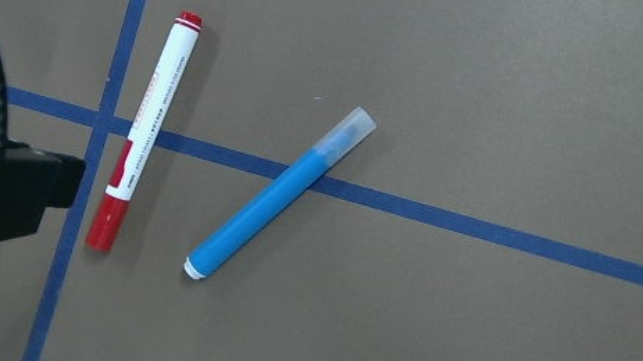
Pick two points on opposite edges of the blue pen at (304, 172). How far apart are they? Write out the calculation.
Real size ≈ 13.2 cm
Opposite edges: (188, 274), (369, 116)
Size in pixels = √((369 - 188)² + (274 - 116)²) = 240 px
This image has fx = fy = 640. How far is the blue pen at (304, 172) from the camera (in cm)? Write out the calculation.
Distance = focal length · real size / size in pixels = 640 · 13.2 / 240 = 35.2 cm
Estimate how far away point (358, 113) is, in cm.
35.3
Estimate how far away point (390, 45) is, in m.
0.363
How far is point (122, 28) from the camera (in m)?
0.383
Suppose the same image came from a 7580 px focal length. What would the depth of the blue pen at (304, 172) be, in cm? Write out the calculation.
Distance = focal length · real size / size in pixels = 7580 · 13.2 / 240 = 416.9 cm
